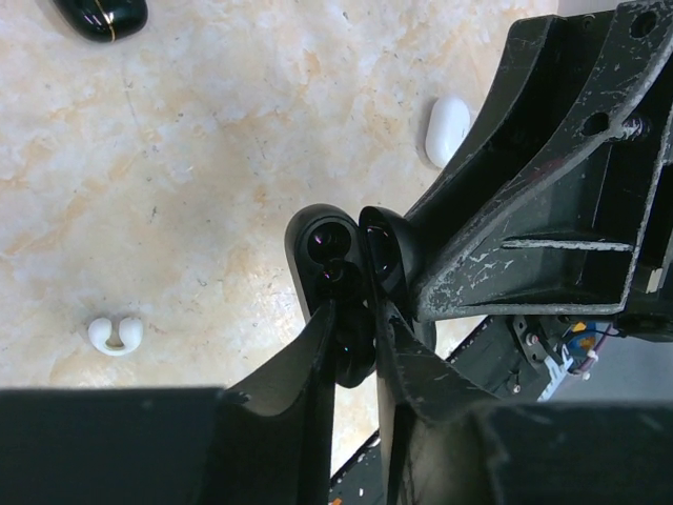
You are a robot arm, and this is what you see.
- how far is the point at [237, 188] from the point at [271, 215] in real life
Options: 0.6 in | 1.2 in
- 1.2 in
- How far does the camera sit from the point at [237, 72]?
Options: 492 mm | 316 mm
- 316 mm
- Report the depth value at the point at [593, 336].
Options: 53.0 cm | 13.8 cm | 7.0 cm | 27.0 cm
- 53.0 cm
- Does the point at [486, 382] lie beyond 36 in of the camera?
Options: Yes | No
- No
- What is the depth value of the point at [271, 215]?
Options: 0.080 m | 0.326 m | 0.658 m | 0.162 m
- 0.326 m
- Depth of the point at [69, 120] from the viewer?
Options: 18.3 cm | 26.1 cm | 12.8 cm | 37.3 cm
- 26.1 cm
